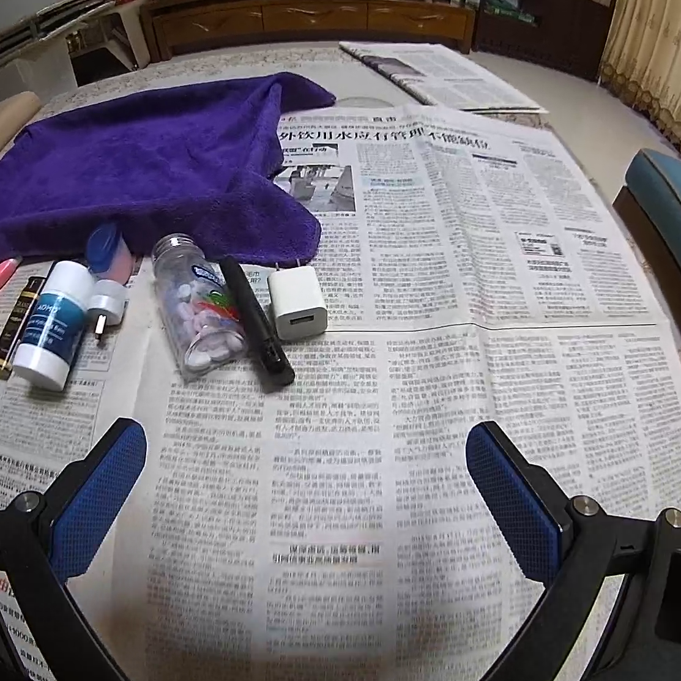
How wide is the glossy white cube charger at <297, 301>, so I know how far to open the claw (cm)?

2.7 centimeters

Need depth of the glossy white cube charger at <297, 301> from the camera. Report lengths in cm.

18.9 centimeters

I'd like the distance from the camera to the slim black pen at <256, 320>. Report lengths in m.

0.191 meters

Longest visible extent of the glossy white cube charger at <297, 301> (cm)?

3.9 centimeters

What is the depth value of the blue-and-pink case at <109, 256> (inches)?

8.2 inches

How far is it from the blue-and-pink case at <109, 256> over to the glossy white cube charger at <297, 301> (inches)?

4.8 inches

